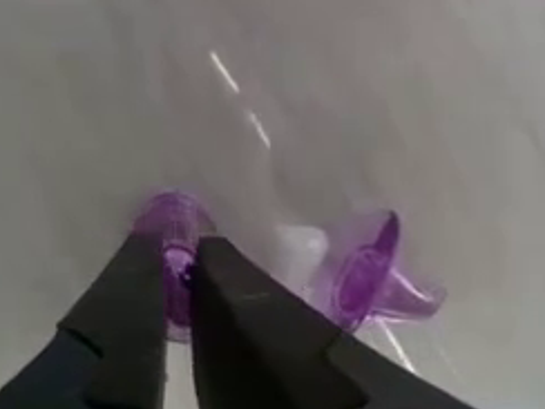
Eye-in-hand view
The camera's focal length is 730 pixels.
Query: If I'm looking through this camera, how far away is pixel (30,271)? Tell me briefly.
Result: Depth: 4.4 inches.
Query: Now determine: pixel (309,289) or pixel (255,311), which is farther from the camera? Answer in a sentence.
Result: I'd go with pixel (309,289).
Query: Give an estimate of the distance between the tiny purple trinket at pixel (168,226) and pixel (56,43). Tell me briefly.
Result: Straight line: 1.3 inches.
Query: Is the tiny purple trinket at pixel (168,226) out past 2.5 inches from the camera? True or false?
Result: true
